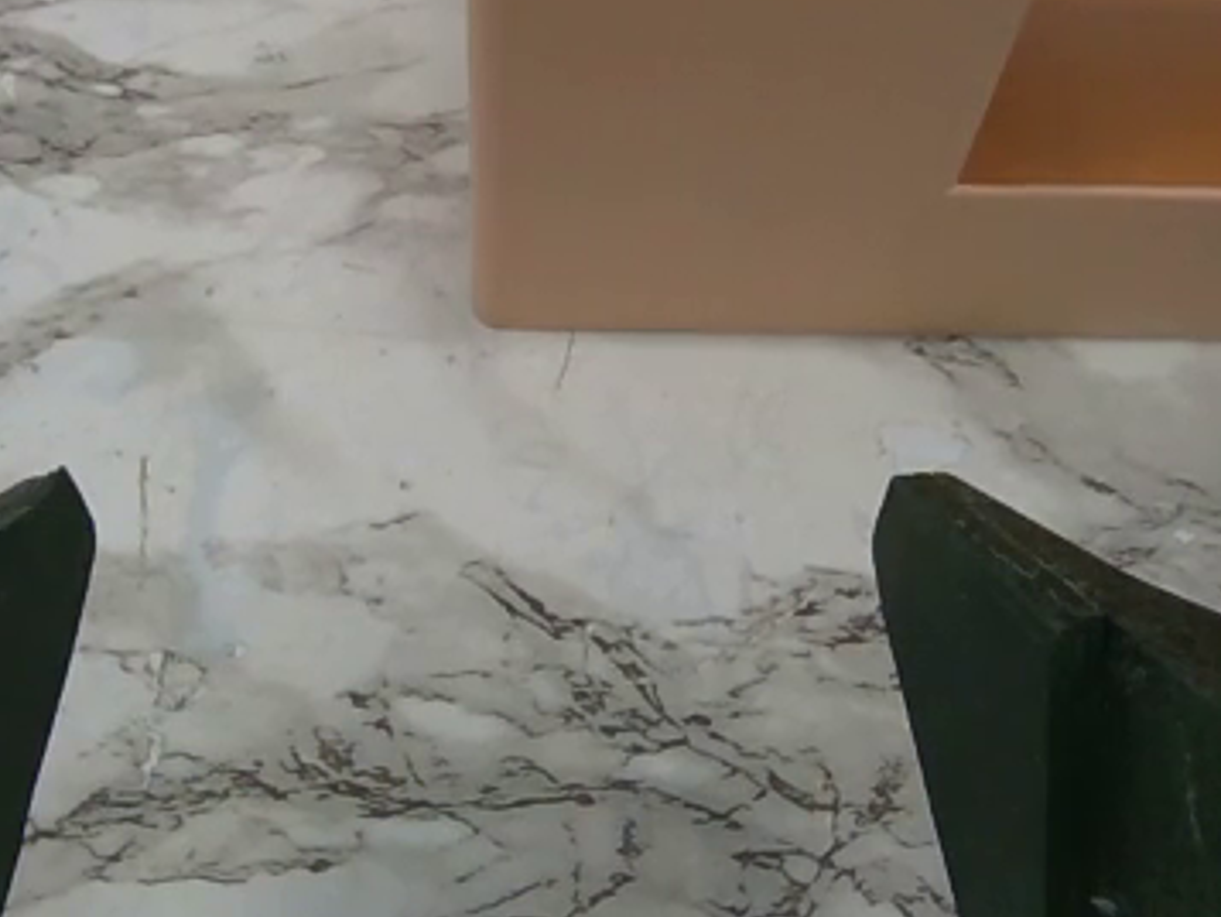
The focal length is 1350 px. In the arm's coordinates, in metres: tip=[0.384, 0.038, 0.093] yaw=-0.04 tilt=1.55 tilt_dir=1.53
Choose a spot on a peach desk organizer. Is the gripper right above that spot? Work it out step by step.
Peach desk organizer: pixel (979, 22)
Spot straight below the gripper: (479, 765)
Error right in the picture ≈ 0.073 m
Error up in the picture ≈ 0.081 m
Picture right, in the arm's axes = (cos(yaw), sin(yaw)) = (cos(-0.04), sin(-0.04)) = (0.999, -0.040)
Picture up, in the arm's axes = (-sin(yaw), cos(yaw)) = (0.040, 0.999)
Move = error right · picture right + error up · picture up = 0.073 · (0.999, -0.040) + 0.081 · (0.040, 0.999) = (0.076, 0.078) m
Target = tip + move = (0.384, 0.038) + (0.076, 0.078) = (0.460, 0.116) m
Length of the move = √(0.076² + 0.078²) = 0.109 m
Lined up (within 0.02 m)? 0.109 ≥ 0.02, so no
